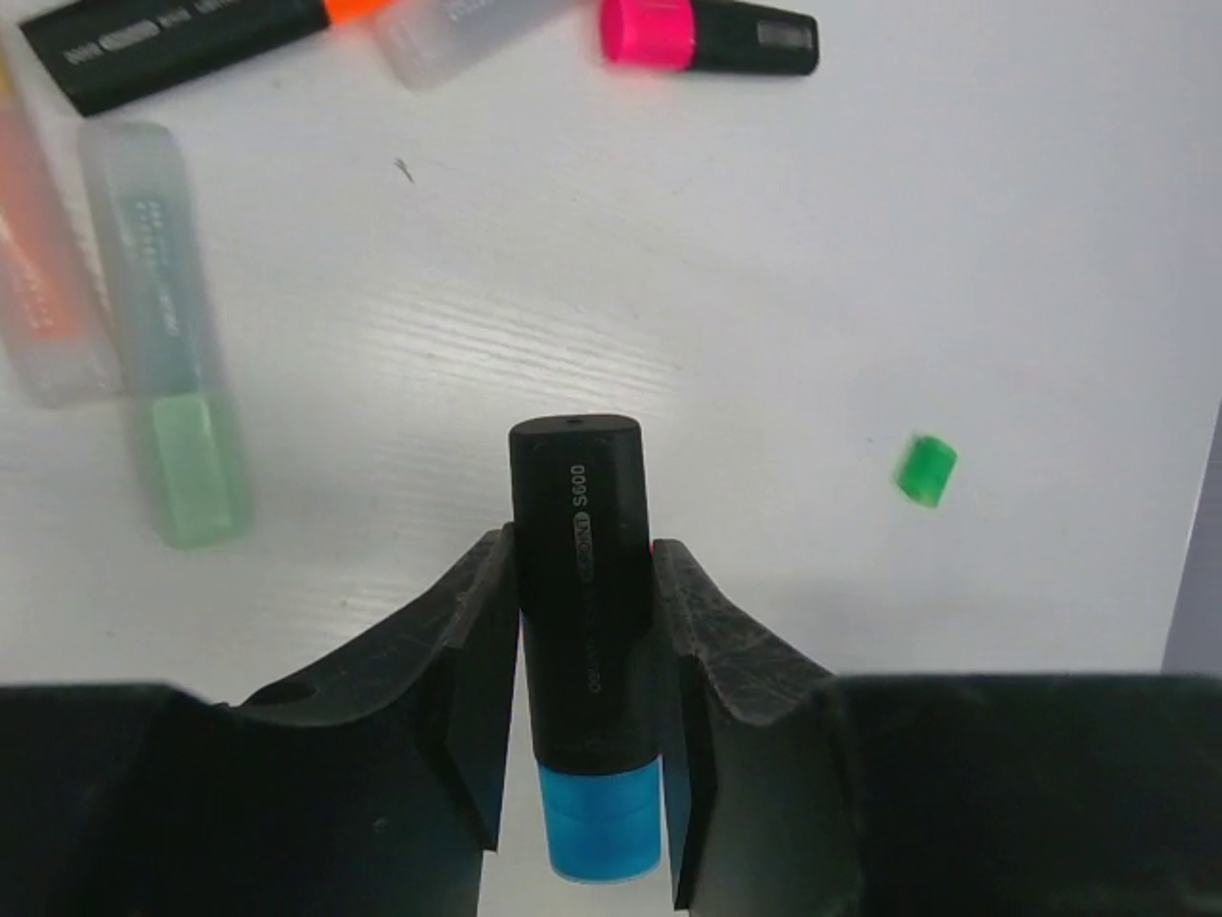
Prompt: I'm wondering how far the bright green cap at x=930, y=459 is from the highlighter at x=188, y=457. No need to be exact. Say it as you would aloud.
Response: Thirty-four centimetres

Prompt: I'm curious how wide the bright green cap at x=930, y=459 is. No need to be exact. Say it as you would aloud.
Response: Three centimetres

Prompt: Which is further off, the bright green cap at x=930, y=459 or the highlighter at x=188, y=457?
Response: The bright green cap

